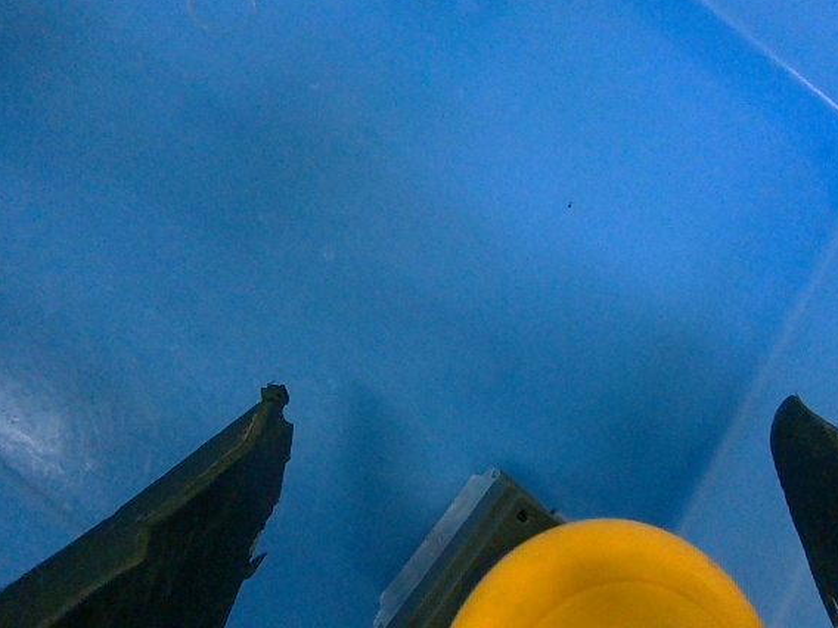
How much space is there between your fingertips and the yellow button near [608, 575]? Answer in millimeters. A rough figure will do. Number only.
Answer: 34
